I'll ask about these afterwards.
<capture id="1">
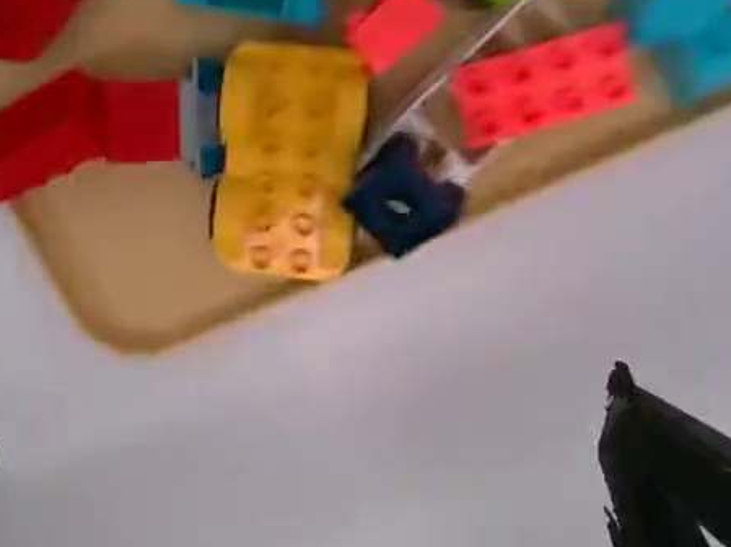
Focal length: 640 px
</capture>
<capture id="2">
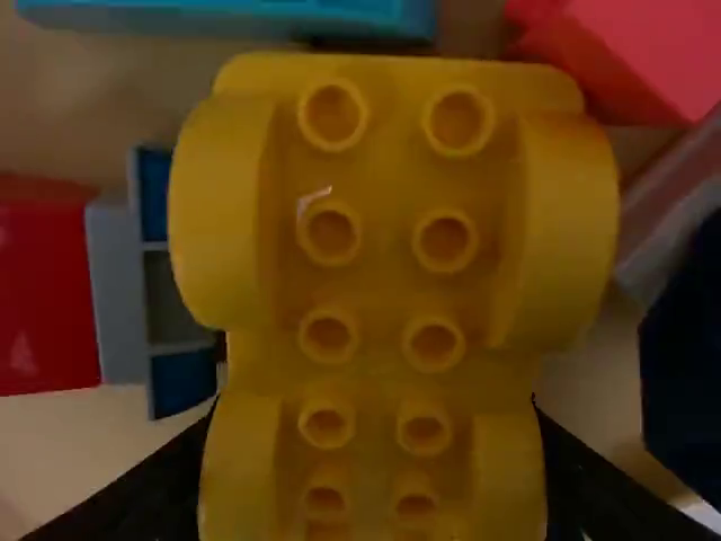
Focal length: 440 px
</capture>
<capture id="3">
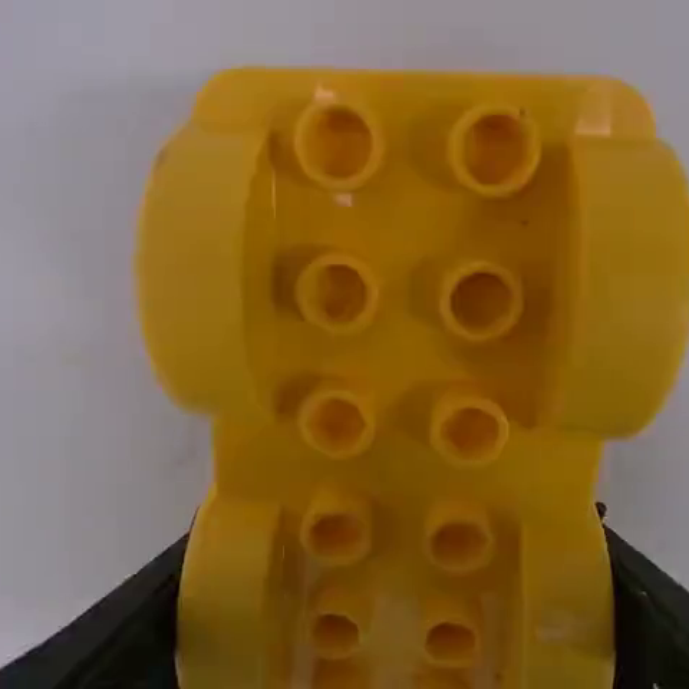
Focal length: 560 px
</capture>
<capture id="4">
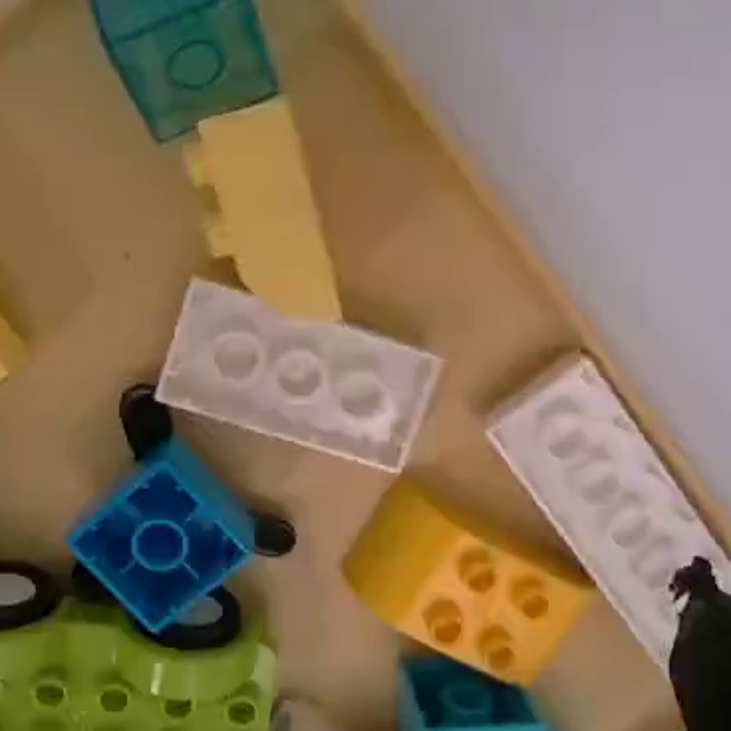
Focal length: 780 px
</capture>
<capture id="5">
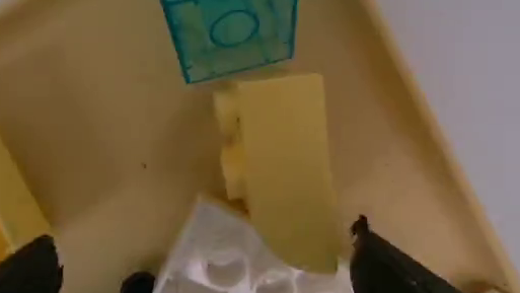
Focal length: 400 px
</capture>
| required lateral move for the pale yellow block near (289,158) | right |
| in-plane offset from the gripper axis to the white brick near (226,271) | right: 1 centimetre, down: 2 centimetres |
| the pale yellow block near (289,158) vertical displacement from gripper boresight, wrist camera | up: 2 centimetres |
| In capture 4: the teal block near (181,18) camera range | 16 centimetres |
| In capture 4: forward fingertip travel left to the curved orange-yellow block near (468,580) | 8 centimetres |
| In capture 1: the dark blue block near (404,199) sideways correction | right: 4 centimetres |
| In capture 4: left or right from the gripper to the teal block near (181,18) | left |
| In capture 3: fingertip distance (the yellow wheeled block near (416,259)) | 5 centimetres |
